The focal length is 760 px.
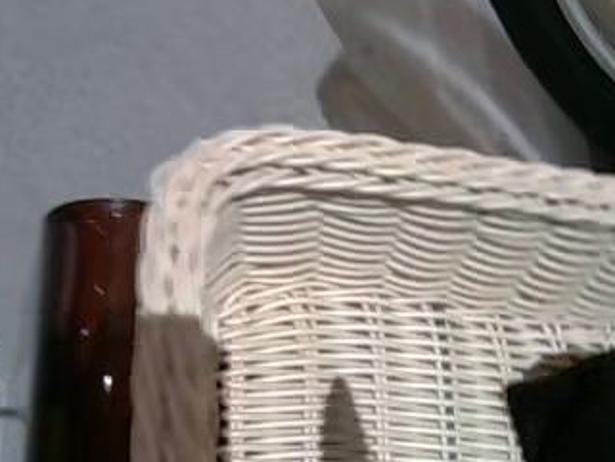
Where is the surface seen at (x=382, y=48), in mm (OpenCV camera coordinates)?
(65, -161, 694)

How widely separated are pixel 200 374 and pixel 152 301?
0.023 m

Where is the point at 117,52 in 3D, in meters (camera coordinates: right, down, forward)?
(-0.160, -0.150, 0.630)

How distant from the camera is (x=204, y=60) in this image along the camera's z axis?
0.646m

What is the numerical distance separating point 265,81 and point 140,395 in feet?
1.618

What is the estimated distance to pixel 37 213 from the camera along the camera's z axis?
22.27 inches

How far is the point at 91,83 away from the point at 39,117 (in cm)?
5.2

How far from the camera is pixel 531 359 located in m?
0.263

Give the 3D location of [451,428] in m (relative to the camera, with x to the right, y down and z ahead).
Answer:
(0.047, 0.065, 0.250)

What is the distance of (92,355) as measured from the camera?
9.04 inches

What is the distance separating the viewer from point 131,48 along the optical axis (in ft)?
2.082

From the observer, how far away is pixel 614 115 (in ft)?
1.218

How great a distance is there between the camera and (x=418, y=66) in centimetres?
69.6

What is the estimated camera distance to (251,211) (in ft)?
0.715

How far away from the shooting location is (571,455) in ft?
0.801

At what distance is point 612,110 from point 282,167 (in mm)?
217
